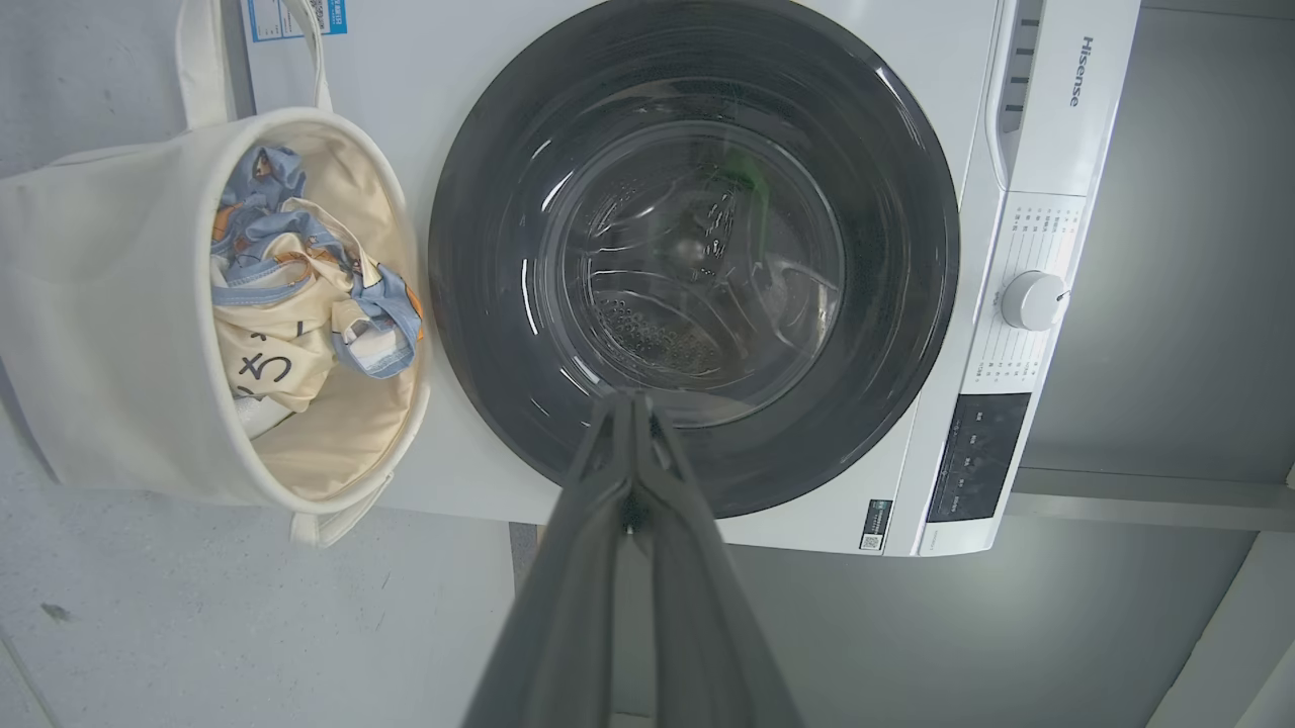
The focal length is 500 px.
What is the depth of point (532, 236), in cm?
48.6
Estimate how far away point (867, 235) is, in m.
0.440
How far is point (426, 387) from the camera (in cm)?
52.0
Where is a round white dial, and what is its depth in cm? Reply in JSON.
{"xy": [1036, 294], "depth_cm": 43.4}
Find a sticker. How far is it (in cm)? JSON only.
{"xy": [878, 507], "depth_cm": 53.1}
